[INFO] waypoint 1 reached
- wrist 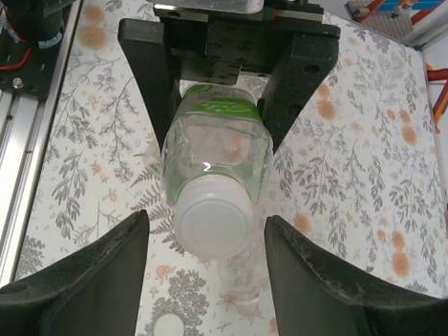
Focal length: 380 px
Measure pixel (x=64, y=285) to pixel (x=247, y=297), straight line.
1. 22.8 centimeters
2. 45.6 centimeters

2

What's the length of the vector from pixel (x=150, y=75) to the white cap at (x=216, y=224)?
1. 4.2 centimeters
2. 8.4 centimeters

2

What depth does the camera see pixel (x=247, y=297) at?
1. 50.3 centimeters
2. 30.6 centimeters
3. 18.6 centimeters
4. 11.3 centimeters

1

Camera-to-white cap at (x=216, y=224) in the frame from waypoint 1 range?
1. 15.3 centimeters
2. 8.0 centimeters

1

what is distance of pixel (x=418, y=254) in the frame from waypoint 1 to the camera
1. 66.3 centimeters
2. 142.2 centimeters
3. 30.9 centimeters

1

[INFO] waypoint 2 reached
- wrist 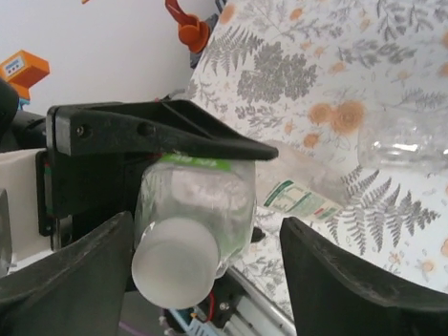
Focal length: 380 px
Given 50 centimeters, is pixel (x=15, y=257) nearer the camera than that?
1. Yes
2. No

1

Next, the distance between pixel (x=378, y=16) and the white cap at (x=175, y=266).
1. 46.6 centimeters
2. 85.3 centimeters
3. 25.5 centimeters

1

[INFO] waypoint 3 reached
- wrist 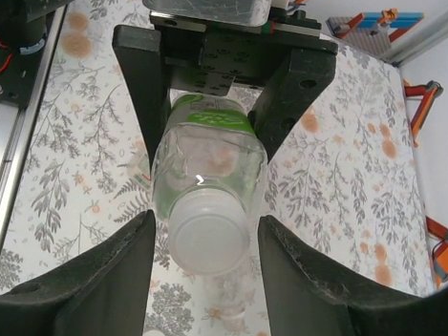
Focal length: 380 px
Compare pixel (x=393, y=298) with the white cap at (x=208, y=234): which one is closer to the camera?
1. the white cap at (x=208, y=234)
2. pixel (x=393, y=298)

2

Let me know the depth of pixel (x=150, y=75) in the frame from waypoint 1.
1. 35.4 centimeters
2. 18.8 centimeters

2

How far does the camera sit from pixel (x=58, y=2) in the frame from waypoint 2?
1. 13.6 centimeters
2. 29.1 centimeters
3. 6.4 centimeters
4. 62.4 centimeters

4

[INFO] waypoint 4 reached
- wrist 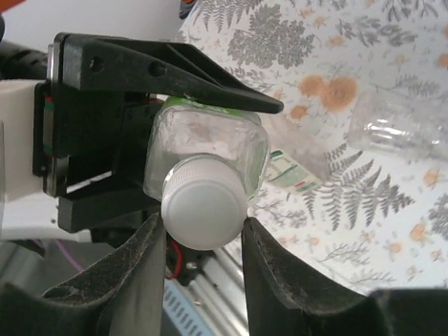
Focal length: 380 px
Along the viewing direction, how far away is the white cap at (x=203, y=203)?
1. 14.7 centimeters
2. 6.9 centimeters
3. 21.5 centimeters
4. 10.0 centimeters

1

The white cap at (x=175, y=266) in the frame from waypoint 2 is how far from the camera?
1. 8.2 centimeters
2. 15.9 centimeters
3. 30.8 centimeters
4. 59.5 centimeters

2

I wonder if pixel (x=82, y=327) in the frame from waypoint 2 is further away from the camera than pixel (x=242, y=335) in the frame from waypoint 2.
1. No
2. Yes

1

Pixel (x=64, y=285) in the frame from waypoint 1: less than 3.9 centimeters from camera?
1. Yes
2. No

2

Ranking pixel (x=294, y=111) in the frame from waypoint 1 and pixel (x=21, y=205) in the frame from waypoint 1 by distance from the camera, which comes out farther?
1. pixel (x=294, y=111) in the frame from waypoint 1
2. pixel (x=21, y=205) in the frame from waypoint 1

2

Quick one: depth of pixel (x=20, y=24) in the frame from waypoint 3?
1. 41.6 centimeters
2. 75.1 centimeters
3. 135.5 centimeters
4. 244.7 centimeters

1

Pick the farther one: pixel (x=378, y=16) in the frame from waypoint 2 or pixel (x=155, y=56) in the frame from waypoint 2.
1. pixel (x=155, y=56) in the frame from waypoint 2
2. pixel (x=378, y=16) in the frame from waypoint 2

1

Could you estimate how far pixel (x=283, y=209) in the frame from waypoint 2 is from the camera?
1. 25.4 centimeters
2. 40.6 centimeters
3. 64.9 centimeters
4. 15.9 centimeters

2

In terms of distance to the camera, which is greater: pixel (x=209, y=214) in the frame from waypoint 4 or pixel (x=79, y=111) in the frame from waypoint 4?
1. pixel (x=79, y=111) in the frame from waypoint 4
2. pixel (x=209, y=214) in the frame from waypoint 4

1

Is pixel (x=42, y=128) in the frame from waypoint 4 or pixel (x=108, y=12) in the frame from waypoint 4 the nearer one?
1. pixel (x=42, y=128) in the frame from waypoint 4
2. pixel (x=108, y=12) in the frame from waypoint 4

1

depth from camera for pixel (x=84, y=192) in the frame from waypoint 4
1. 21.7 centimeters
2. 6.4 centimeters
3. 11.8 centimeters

1

